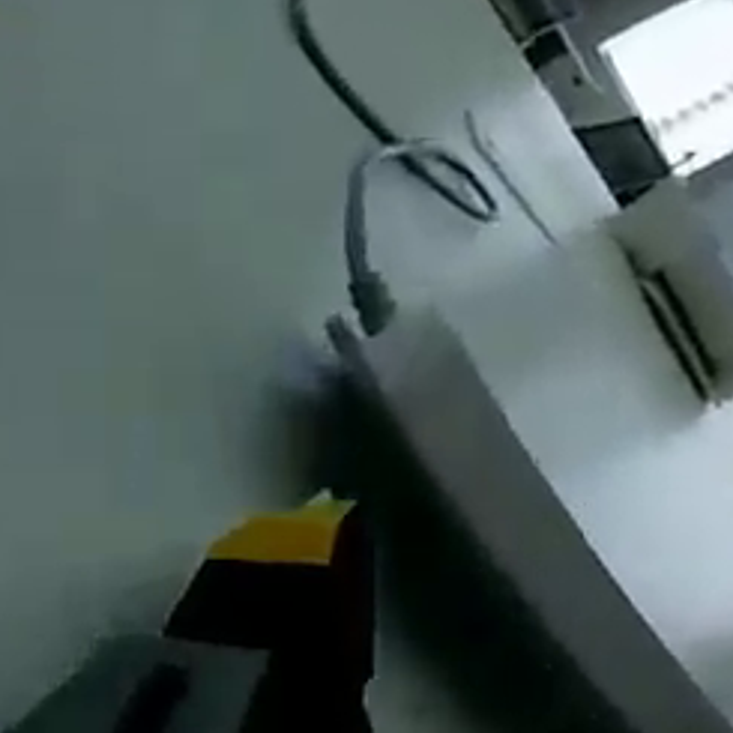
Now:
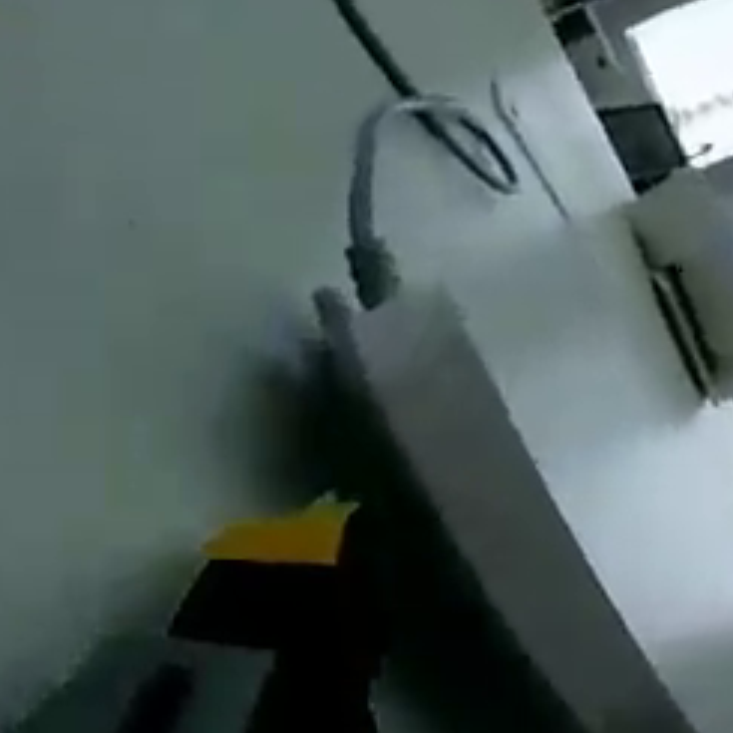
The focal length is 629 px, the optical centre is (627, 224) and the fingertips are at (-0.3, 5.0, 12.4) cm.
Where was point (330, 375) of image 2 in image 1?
[349, 396]
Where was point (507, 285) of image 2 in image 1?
[497, 306]
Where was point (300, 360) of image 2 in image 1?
[317, 383]
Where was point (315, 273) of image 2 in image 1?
[320, 304]
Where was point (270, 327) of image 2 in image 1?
[282, 355]
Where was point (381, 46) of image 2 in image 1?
[358, 98]
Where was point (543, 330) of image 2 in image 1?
[537, 347]
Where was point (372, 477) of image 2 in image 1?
[384, 484]
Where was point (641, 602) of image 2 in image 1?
[654, 597]
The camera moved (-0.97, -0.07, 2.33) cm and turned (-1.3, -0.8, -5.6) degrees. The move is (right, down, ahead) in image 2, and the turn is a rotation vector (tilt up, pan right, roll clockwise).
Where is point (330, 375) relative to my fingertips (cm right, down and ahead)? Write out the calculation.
In image 1: (349, 396)
Lens distortion: large, but it has little effect on this depth
With the camera's turn undone = (349, 396) rotated by (1.3, 0.8, 5.6) degrees = (346, 353)
Shift in y = 353 - 375 = -22 px
Pixels from centre = 353 - 224 = 129 px
Depth = (focal length × move down - pixels from centre × move ahead) / shift = (629 × (-0.07) - 129 × 2.33) / (-22) = (-44.03 - 300.57) / (-22) = -344.6 / (-22) = 15.7 cm
Right of the camera ≈ -8.2 cm
Down from the camera ≈ 4.2 cm
From the fingertips = (right, down, depth) - fingertips = (-8.2, 4.2, 15.7) - (-0.3, 5.0, 12.4) = (-7.9, -0.8, 3.3) cm
Between the fingers? no
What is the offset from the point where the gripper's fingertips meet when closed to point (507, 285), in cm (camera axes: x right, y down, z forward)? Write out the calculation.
In image 1: (497, 306)
Lens distortion: small
With the camera's turn undone = (497, 306) rotated by (1.3, 0.8, 5.6) degrees = (500, 279)
Shift in x = 500 - 507 = -7 px, too small to triangulate
Estimated depth ≈ 33.1 cm
Right of the camera = (x - centre x) × depth / focal length = (507 - 627) × 33.1 / 629 = -6.3 cm
Down from the camera = (y - centre y) × depth / focal length = (285 - 224) × 33.1 / 629 = 3.2 cm
From the fingertips = (right, down, depth) - fingertips = (-6.3, 3.2, 33.1) - (-0.3, 5.0, 12.4) = (-6.0, -1.8, 20.7) cm
Between the fingers? no
